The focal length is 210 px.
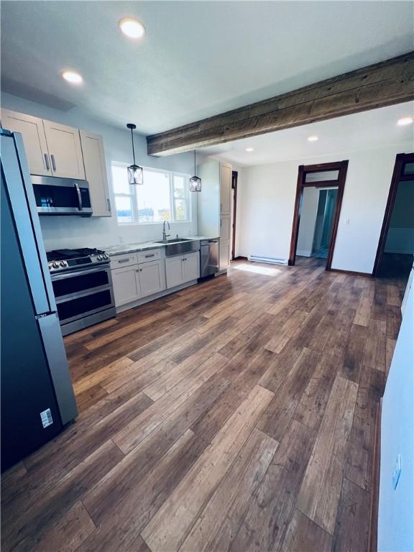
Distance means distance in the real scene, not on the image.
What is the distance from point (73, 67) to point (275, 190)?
5115 mm

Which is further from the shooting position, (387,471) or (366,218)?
(366,218)

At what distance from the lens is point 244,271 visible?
562cm

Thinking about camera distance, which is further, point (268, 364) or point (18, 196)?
point (268, 364)

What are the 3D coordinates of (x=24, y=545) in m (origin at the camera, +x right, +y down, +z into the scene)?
(-0.86, 1.26, 1.01)

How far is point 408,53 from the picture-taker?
1.80 m

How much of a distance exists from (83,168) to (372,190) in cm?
558

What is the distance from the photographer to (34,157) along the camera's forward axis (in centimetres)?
238

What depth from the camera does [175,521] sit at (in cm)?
109

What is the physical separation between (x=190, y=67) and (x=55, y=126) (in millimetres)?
1705

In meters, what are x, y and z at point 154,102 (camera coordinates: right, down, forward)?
(-0.62, -2.07, 2.56)

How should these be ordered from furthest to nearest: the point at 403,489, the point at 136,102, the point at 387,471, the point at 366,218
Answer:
the point at 366,218 > the point at 136,102 > the point at 387,471 > the point at 403,489

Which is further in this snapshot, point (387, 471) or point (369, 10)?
point (369, 10)

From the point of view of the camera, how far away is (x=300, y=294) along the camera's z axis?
13.3 ft

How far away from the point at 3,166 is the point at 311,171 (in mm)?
6058

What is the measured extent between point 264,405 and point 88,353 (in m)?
1.92

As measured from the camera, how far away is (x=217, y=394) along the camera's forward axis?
185 centimetres

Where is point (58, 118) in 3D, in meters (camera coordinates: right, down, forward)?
(-1.91, -2.03, 2.76)

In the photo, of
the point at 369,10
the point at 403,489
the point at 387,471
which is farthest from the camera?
the point at 369,10

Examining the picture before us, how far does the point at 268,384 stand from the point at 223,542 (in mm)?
1103

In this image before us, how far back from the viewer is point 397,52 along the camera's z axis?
1794mm

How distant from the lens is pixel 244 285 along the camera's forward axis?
14.9ft

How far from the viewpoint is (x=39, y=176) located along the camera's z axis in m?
2.39
